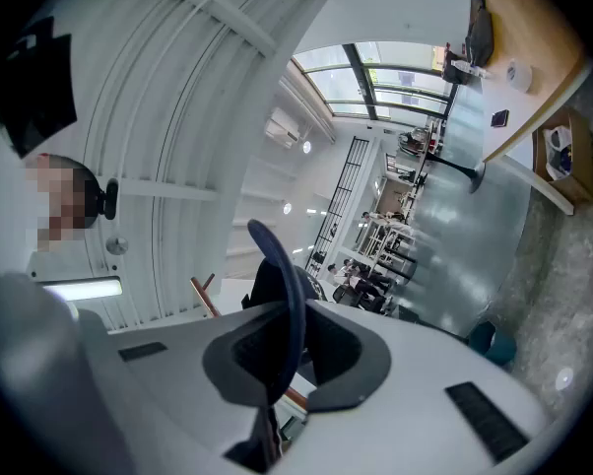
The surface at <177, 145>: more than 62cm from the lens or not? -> yep
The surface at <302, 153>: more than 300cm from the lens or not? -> yep
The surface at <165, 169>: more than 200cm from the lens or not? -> nope
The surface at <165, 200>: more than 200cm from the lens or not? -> nope
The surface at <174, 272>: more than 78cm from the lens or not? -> yep
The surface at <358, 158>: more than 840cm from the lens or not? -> nope
